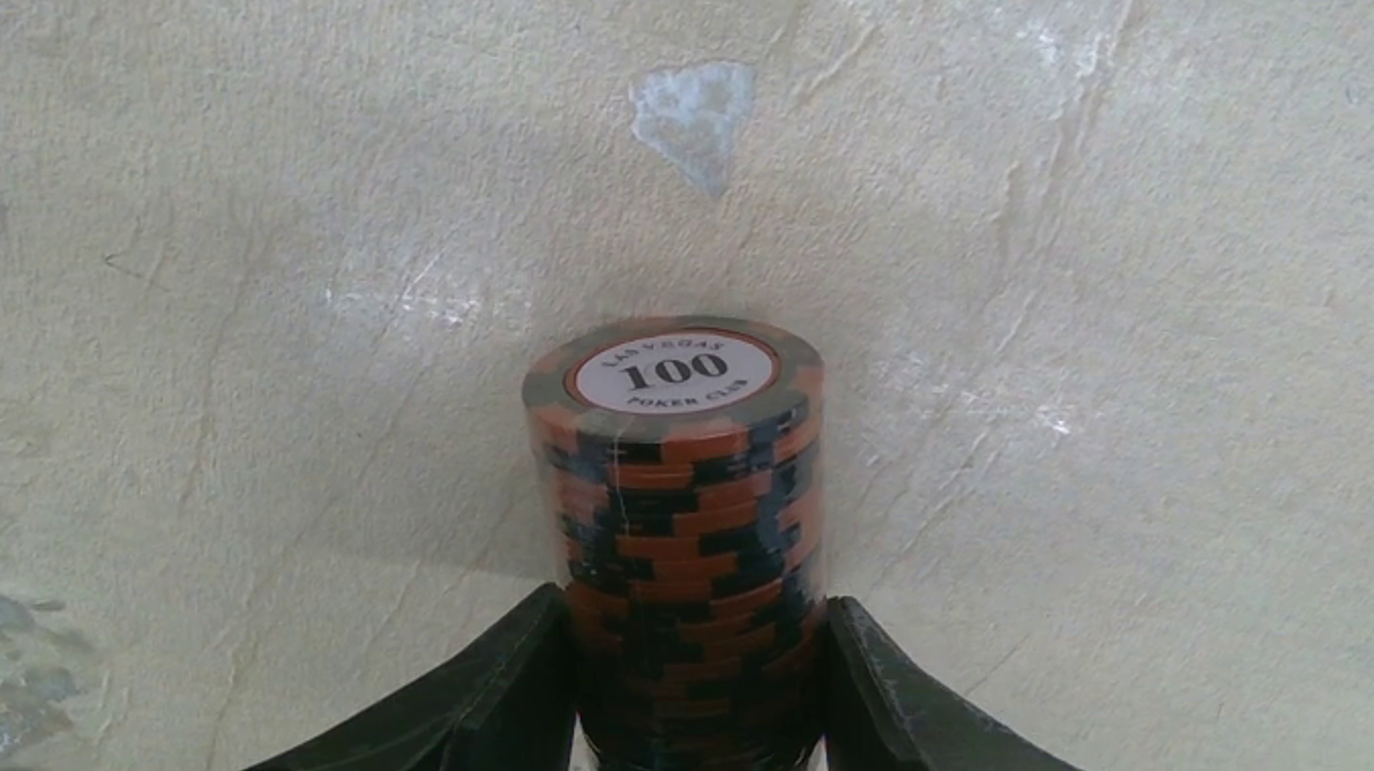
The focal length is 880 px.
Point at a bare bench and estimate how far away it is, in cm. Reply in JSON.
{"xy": [1197, 377], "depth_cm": 14.2}
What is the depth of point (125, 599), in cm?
15.8
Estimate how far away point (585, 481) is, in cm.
10.5
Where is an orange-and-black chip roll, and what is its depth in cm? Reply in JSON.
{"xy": [689, 540], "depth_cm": 10.6}
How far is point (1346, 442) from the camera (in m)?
0.148
